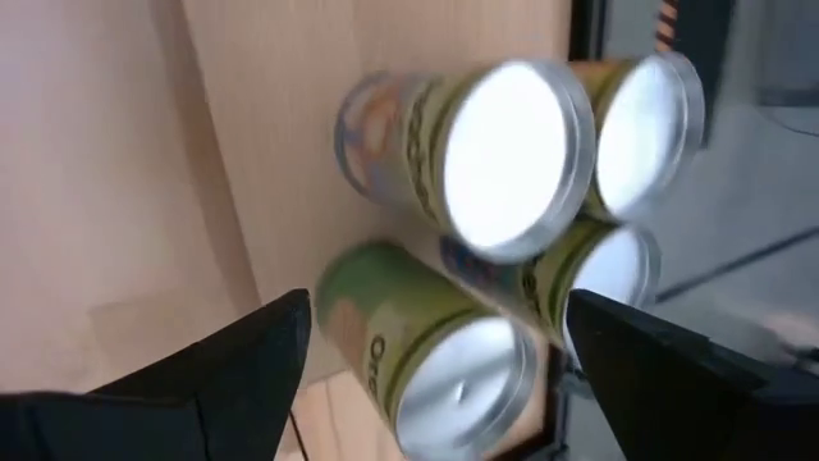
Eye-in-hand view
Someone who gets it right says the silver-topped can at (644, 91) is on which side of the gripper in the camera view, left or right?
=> right
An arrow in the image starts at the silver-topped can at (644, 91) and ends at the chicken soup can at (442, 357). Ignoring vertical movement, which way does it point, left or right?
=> left
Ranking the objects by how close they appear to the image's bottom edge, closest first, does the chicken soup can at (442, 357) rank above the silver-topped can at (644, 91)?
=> yes
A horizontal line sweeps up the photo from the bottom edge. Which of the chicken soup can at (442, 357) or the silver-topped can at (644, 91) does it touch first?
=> the chicken soup can
